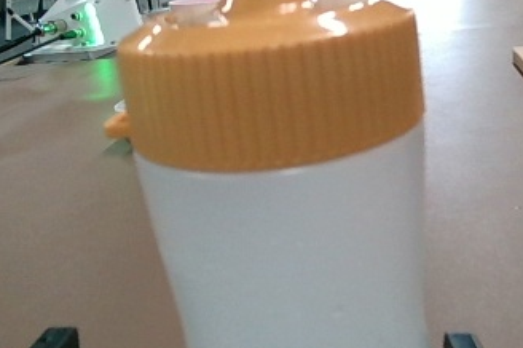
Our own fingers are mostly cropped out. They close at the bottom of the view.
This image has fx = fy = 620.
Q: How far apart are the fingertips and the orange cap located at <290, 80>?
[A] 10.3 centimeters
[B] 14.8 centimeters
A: A
